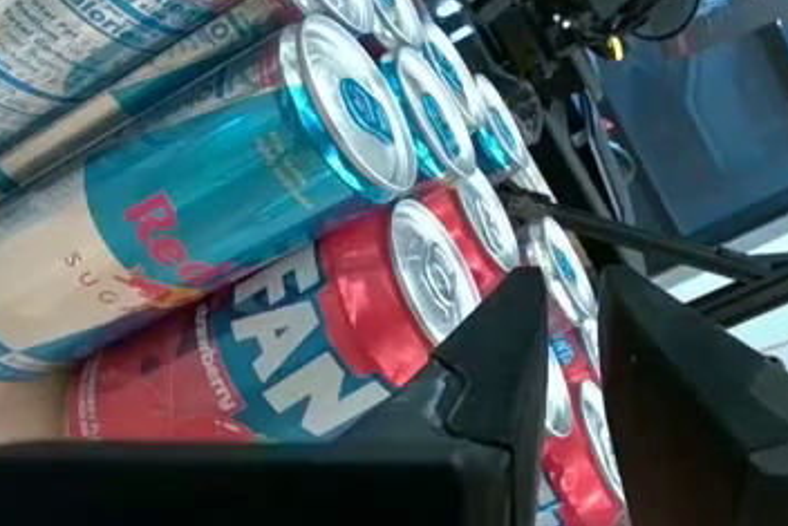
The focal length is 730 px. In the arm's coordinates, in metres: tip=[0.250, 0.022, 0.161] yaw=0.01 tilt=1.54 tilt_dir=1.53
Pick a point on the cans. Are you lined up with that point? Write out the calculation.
Cans: pixel (191, 204)
Going straight down, the gripper lands: below the picture
Offset right in the picture: about -0.026 m
Offset up in the picture: about 0.065 m
Picture right, in the arm's axes = (cos(yaw), sin(yaw)) = (cos(0.01), sin(0.01)) = (1.000, 0.010)
Picture up, in the arm's axes = (-sin(yaw), cos(yaw)) = (-0.010, 1.000)
Move = offset right * picture right + offset up * picture up = -0.026 * (1.000, 0.010) + 0.065 * (-0.010, 1.000) = (-0.027, 0.065) m
Target = tip + move = (0.250, 0.022) + (-0.027, 0.065) = (0.223, 0.087) m
Distance to move = sqrt((-0.027)^2 + 0.065^2) = 0.070 m
Lined up (within 0.02 m)? 0.070 >= 0.02, so no
